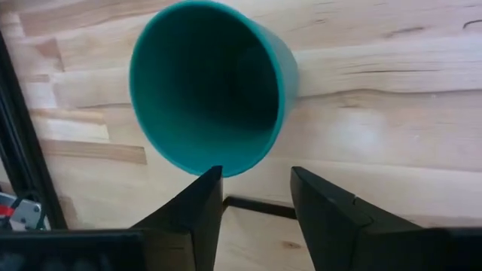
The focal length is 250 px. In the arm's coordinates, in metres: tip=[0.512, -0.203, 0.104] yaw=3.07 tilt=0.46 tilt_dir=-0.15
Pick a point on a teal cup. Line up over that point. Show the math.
Teal cup: at (213, 74)
Spot straight below the gripper: (309, 121)
Offset right in the image ≈ -0.065 m
Offset up in the image ≈ 0.035 m
Image right, in the arm's axes = (cos(yaw), sin(yaw)) = (cos(3.07), sin(3.07)) = (-0.997, 0.072)
Image up, in the arm's axes = (-sin(yaw), cos(yaw)) = (-0.072, -0.997)
Move = offset right · image right + offset up · image up = -0.065 · (-0.997, 0.072) + 0.035 · (-0.072, -0.997) = (0.062, -0.040) m
Goal = tip + move = (0.512, -0.203) + (0.062, -0.040) = (0.574, -0.243) m
Length of the move = √(0.062² + (-0.040)²) = 0.074 m
Lined up already (within 0.02 m)? 0.074 ≥ 0.02, so no
